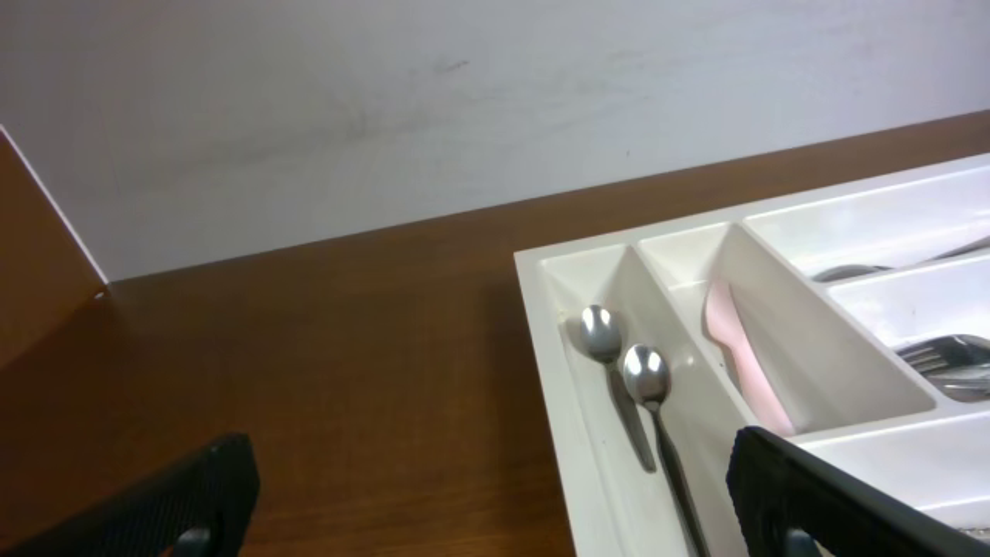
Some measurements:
Please estimate how far the tray at x=902, y=435 lies ahead of the gripper tips along its pointing axis. (in cm)
9.6cm or so.
Along the approach direction, how far must the gripper still advance to reach the spoon at x=644, y=365 (cm)?
18.5cm along the approach axis.
what sideways move puts the gripper in line with the tray at x=902, y=435 (cm)?
17.9cm to the right.
